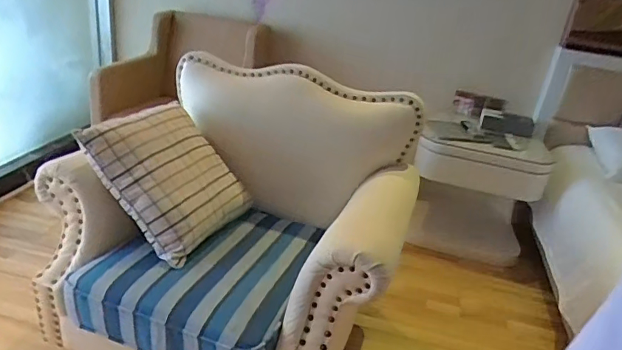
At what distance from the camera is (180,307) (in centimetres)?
120.4

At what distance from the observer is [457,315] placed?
1894mm

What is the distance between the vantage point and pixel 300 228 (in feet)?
5.35

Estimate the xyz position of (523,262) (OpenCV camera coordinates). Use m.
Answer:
(1.016, 0.416, 2.322)

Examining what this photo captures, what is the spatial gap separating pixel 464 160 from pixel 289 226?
1195 millimetres

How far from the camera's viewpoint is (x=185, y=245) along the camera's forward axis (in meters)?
1.35

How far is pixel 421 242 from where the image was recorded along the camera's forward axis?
235.8cm

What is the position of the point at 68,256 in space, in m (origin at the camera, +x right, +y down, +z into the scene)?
(-0.683, 0.230, 1.369)

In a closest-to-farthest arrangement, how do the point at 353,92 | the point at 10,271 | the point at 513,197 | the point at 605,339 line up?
the point at 605,339, the point at 10,271, the point at 353,92, the point at 513,197

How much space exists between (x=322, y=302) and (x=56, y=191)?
2.715 ft

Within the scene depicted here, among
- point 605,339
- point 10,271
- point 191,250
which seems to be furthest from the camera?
point 10,271

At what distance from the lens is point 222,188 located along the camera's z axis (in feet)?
5.06

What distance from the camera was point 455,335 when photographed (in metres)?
1.78

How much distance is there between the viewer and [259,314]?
1.21 meters

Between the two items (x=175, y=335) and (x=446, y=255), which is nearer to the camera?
(x=175, y=335)

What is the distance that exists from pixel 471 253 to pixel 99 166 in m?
1.70

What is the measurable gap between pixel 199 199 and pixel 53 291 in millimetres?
453

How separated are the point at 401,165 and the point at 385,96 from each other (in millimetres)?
509

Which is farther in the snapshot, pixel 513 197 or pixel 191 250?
pixel 513 197

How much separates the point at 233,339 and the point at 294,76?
1.32m

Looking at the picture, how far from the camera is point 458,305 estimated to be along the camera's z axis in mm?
1954

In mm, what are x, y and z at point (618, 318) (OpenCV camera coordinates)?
(171, 80, 271)

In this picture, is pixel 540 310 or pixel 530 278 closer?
pixel 540 310
